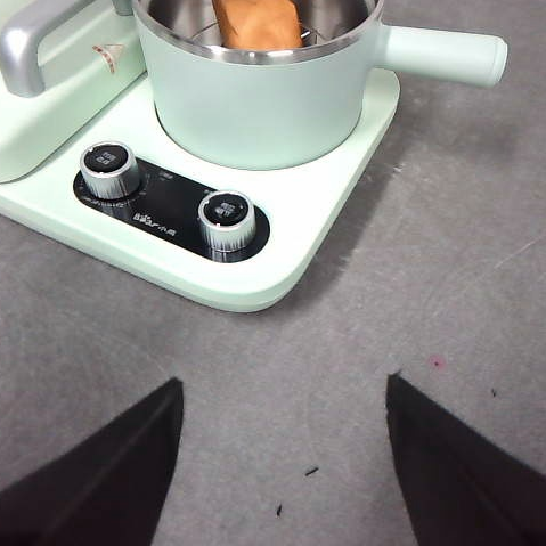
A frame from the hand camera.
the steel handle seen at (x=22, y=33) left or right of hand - Left
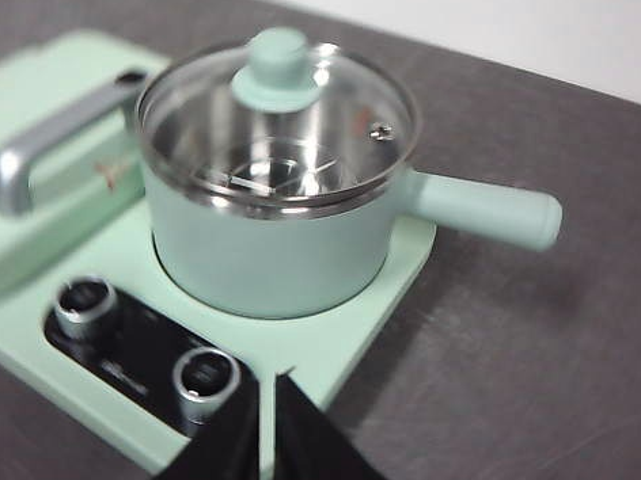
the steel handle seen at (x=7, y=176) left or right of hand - Left
